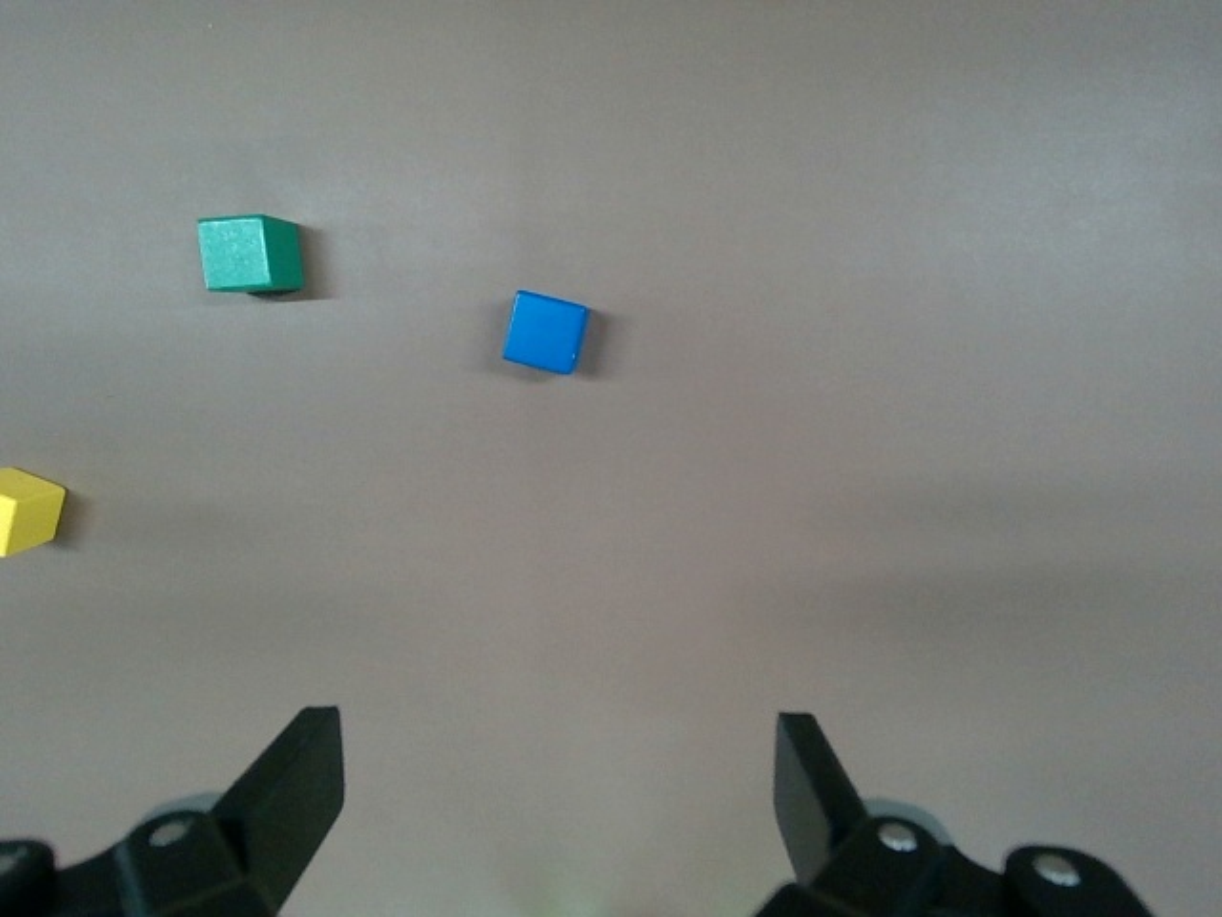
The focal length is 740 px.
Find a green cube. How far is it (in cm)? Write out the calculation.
Pixel: (249, 253)
Edge pixels: (251, 214), (251, 291)
Span in the image = 291 − 214 = 77 px
Actual span ≈ 5.2 cm
Depth = focal length × actual span / span in the image = 740 × 5.2 / 77 = 50.0 cm
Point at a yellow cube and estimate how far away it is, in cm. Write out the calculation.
Pixel: (31, 501)
Edge pixels: (33, 476), (33, 545)
Span in the image = 545 − 476 = 69 px
Actual span ≈ 5.5 cm
Depth = focal length × actual span / span in the image = 740 × 5.5 / 69 = 59.0 cm
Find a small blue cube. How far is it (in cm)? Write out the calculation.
Pixel: (545, 333)
Edge pixels: (510, 324), (581, 342)
Span in the image = √((581 − 510)² + (342 − 324)²) = 73 px
Actual span ≈ 5.0 cm
Depth = focal length × actual span / span in the image = 740 × 5.0 / 73 = 50.7 cm
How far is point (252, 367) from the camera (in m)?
0.578
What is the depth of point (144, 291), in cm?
57.2
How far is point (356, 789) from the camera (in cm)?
63.7
